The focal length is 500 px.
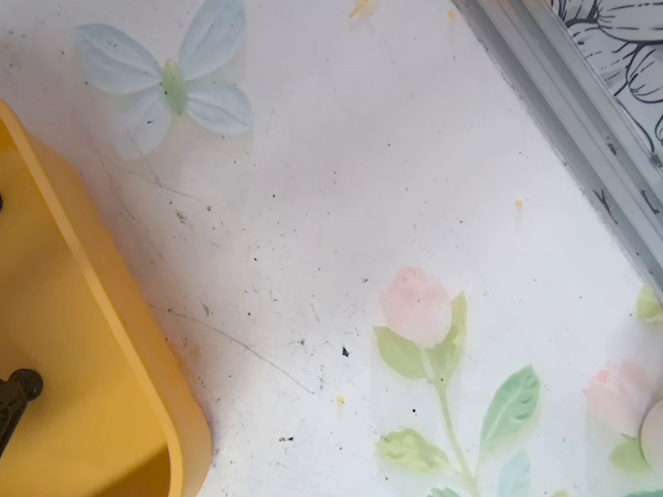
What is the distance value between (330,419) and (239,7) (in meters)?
0.242

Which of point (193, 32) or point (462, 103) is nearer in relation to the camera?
point (462, 103)

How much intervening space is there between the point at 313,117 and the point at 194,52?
0.081m

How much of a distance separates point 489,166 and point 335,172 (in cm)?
9.3

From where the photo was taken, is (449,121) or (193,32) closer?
(449,121)

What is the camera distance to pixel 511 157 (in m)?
0.301

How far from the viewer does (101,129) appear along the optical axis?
347 millimetres

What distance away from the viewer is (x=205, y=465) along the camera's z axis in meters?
0.283

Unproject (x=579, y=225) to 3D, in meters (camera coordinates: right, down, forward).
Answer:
(0.149, -0.014, 0.286)

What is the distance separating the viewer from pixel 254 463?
0.294 metres

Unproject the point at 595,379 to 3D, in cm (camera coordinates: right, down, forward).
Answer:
(15.6, 7.1, 26.8)

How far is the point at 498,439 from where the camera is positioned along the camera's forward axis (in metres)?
0.271

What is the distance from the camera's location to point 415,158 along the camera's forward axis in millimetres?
311

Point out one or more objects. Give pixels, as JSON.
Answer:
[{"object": "yellow tray", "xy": [154, 331]}]

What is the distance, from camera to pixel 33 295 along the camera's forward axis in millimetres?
331

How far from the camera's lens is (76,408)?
1.029 feet

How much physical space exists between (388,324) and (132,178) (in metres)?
0.175
